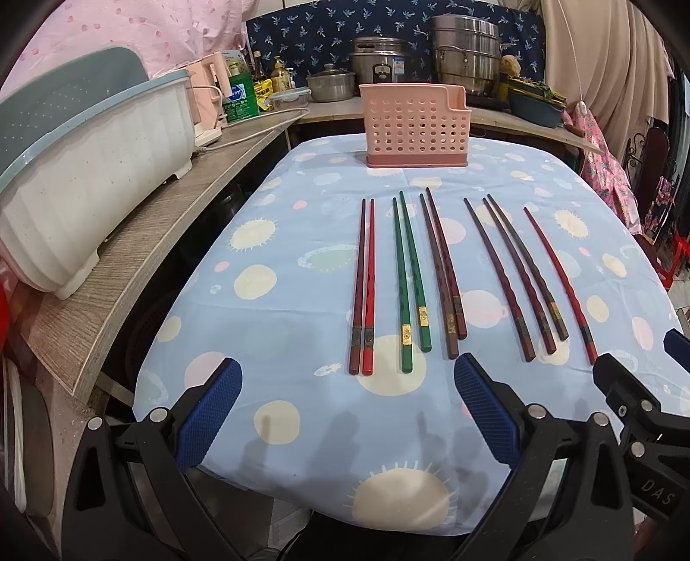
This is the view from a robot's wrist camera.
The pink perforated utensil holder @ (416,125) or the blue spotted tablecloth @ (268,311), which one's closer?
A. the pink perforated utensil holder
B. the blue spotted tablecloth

B

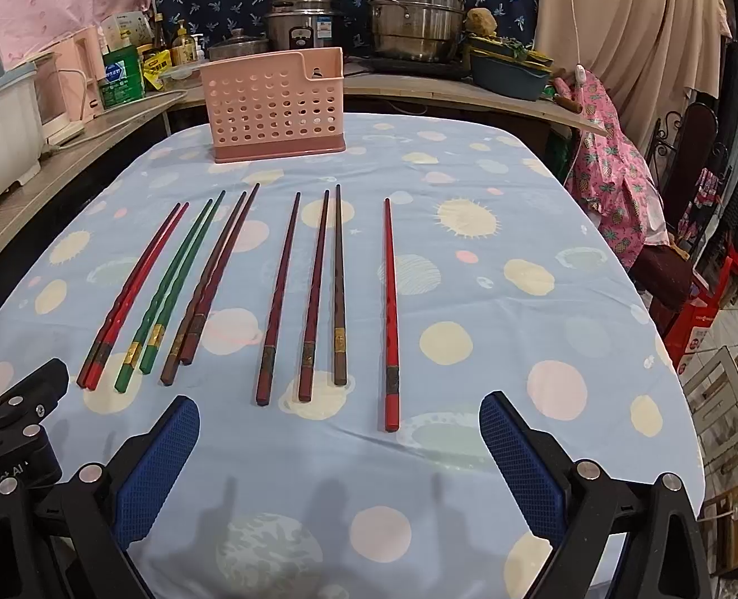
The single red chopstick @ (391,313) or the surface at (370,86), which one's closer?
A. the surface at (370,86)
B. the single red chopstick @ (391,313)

B

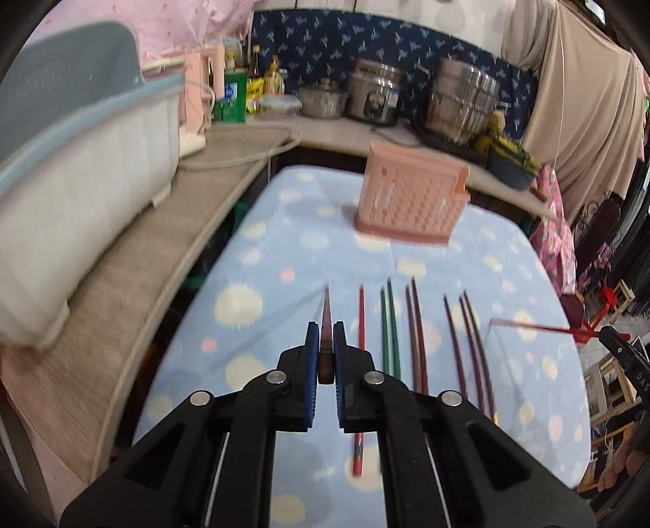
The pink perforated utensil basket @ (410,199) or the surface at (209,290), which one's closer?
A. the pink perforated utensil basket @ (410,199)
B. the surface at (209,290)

B

